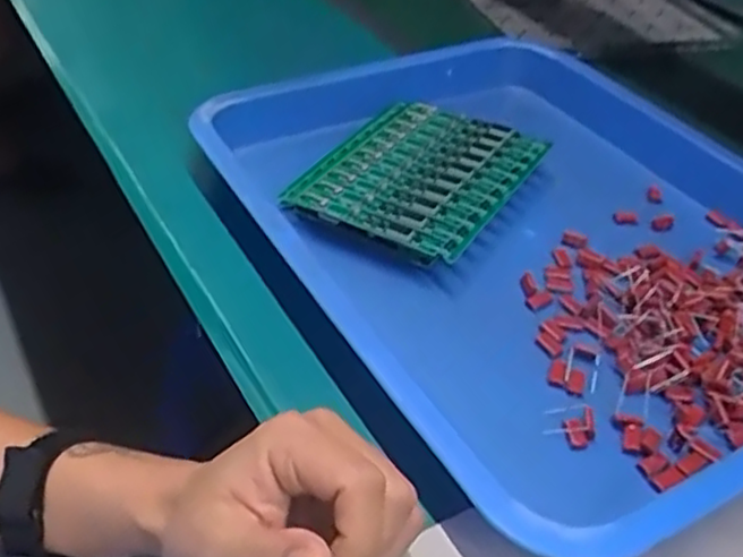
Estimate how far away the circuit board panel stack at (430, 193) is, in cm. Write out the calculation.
Edges: (279, 198), (548, 145)
Physical size ≈ 18.9 cm
Apparent size = √((548 - 279)² + (198 - 145)²) = 274 px
Focal length ≈ 780 px
Distance from the camera = focal length · physical size / apparent size = 780 · 18.9 / 274 = 53.8 cm
